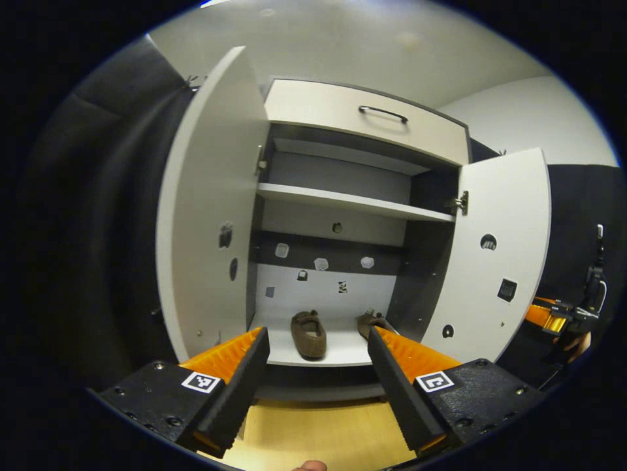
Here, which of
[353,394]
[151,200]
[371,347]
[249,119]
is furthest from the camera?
[151,200]

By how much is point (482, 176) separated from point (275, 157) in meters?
0.596

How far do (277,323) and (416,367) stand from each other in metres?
0.611

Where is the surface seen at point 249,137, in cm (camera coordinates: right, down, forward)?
(-8.9, -15.5, 25.3)

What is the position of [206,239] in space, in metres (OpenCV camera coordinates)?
(-0.102, 0.003, 0.181)

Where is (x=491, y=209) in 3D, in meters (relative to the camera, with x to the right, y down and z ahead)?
(0.344, -0.059, 0.293)

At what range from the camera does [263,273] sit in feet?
2.186

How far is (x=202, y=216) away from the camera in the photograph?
0.166 m

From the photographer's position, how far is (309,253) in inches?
26.33

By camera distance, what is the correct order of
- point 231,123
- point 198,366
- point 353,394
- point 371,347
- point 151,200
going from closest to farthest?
point 198,366, point 371,347, point 231,123, point 353,394, point 151,200

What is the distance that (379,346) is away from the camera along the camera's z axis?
4.53 inches

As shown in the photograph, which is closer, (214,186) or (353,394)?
(214,186)

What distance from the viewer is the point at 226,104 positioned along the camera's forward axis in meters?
0.151

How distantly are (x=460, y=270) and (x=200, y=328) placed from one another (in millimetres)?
478

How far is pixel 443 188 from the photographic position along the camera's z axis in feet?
1.529

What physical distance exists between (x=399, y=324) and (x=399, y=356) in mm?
610

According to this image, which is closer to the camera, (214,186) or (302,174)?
(214,186)

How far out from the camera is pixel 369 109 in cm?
35.3

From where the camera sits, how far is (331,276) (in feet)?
2.233

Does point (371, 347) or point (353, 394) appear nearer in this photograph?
point (371, 347)

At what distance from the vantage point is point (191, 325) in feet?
0.481

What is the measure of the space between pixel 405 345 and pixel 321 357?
444 mm

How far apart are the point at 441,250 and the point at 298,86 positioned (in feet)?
1.820
